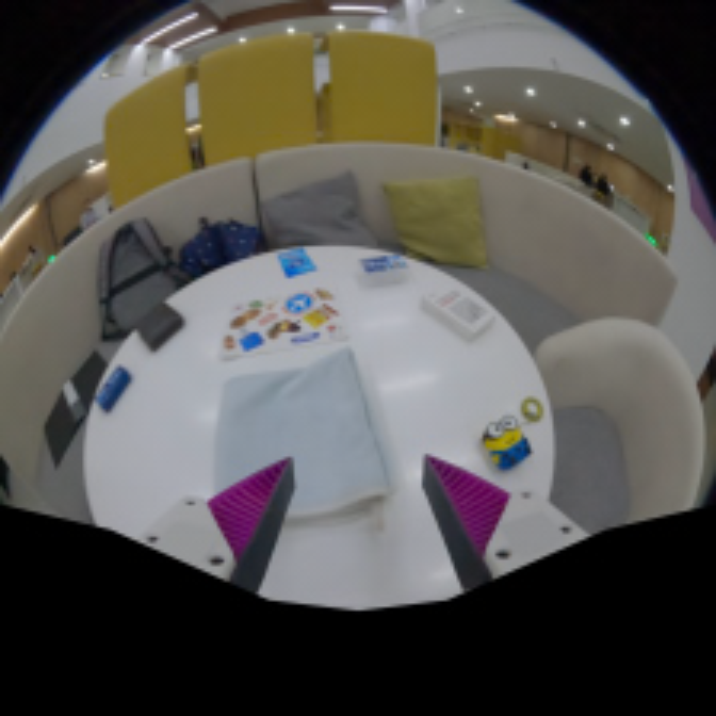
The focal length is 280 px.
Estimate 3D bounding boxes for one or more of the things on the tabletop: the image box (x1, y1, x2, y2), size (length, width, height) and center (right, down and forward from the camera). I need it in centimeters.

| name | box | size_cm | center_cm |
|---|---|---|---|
| yellow minion toy | [483, 416, 531, 470] | [5.9, 4.8, 2.9] | [18.1, 10.9, 30.0] |

